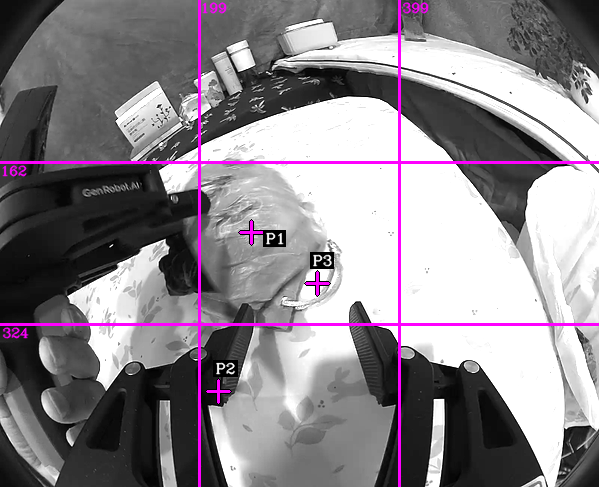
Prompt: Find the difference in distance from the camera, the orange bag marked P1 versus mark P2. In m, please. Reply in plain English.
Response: Relative to the camera, the orange bag marked P1 is deeper than mark P2 by 0.07m.

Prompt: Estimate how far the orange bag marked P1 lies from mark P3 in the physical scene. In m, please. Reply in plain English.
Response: Straight-line distance, mark P3 to the orange bag marked P1: 0.05m.

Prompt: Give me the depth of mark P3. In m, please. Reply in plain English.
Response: The distance from the camera to mark P3 is 0.14m.

